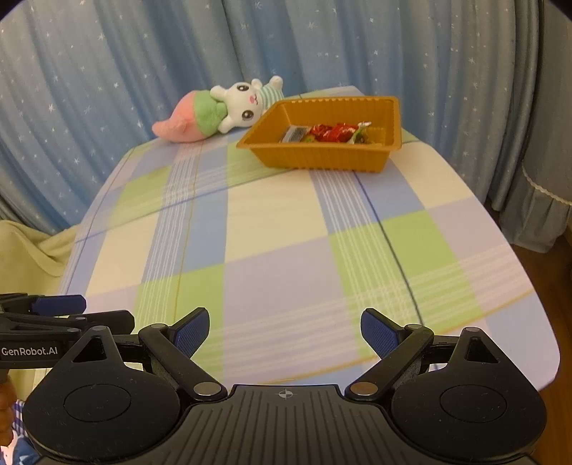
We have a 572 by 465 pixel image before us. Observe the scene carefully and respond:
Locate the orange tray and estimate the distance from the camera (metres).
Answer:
(322, 159), 0.422 metres

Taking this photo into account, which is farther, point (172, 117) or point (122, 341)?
point (172, 117)

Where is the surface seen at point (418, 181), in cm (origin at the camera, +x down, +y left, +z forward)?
(-10.7, -21.5, 38.3)

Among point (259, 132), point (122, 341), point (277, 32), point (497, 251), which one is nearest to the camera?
point (122, 341)

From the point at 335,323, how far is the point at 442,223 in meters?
0.20

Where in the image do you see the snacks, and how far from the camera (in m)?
[331, 133], 0.462 m

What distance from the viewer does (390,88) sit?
0.82 m

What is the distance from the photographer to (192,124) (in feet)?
1.89

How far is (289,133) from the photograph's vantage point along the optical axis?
50.8 centimetres

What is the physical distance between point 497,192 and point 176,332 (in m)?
1.59

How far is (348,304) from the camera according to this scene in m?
0.29

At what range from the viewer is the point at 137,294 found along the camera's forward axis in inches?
14.43

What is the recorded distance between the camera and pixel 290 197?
42.3cm

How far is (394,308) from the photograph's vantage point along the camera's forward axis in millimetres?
269

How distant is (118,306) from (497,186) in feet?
5.40

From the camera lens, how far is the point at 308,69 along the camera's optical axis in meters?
0.72

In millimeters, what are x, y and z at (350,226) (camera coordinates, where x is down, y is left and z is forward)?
(-30, -89, 358)

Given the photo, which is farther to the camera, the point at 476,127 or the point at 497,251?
the point at 476,127

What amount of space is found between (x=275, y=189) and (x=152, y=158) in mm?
461
